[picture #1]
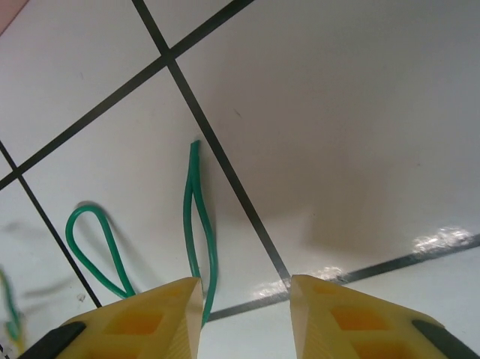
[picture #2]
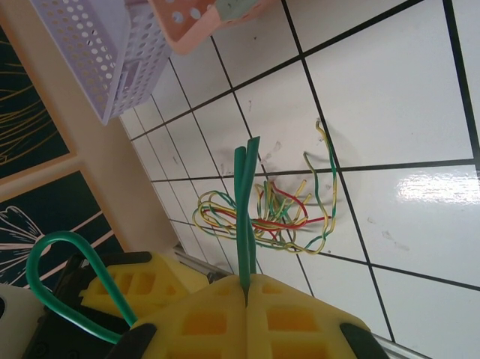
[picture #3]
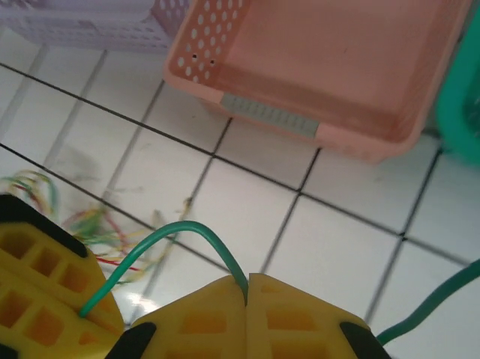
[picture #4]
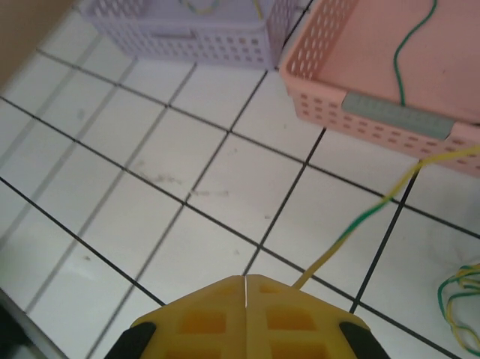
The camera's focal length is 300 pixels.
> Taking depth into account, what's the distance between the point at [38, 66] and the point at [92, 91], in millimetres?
143 millimetres
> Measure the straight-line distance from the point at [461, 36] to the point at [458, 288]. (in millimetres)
264 millimetres
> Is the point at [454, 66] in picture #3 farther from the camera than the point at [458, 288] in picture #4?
no
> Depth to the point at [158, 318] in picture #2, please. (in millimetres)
66 millimetres
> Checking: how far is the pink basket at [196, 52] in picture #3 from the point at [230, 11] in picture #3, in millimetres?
69 millimetres
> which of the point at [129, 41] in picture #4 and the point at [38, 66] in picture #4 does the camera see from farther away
the point at [38, 66] in picture #4
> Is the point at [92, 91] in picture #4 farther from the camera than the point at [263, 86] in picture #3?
yes
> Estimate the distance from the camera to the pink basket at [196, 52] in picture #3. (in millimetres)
284 millimetres
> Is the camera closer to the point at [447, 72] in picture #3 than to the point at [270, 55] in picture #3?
yes
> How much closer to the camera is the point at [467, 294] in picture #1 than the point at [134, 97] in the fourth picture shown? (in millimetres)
316 millimetres
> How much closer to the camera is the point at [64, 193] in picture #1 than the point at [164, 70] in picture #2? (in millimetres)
268 millimetres
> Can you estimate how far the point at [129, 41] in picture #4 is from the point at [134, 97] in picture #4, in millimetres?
73 millimetres
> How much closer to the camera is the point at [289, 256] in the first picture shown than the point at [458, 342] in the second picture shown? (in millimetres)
136 millimetres
